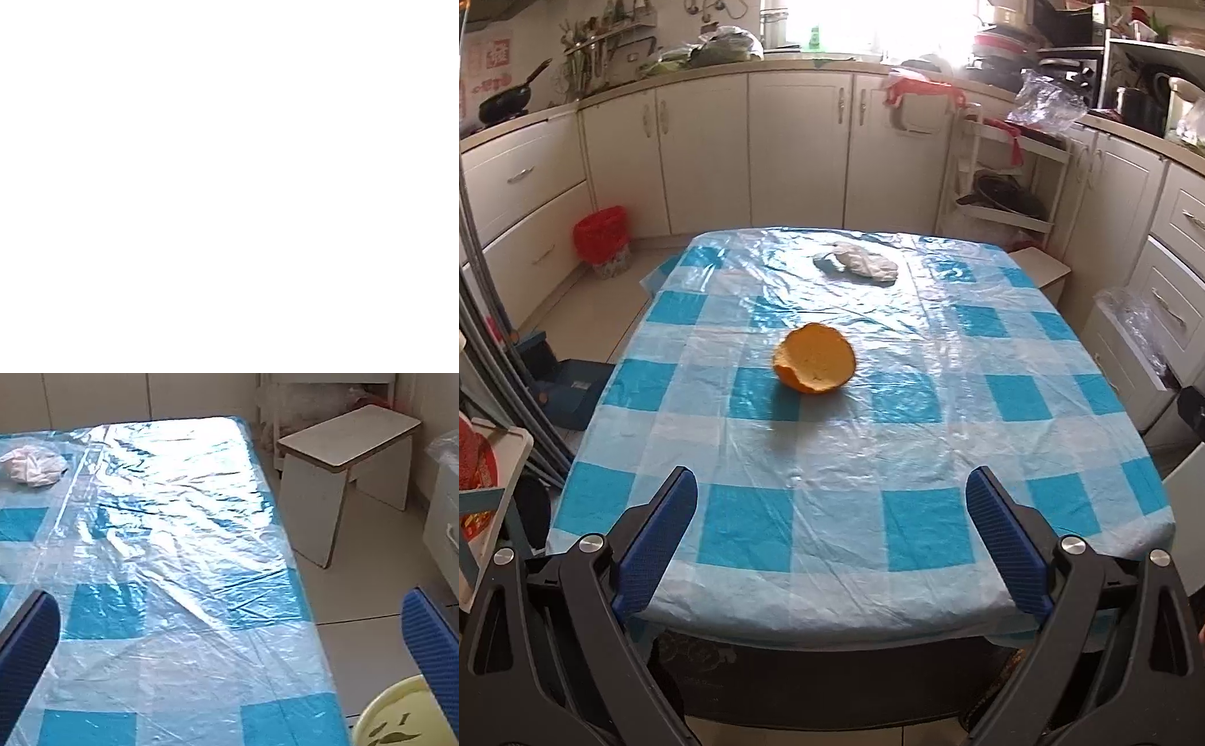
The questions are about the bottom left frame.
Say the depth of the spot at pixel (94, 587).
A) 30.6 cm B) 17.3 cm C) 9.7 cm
A
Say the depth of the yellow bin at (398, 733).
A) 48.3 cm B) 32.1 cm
A
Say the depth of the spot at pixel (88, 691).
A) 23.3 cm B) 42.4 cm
A
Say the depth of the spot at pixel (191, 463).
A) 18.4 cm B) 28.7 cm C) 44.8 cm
C
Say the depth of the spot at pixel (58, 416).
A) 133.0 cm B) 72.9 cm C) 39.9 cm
A
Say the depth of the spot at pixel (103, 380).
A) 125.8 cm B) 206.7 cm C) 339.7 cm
A
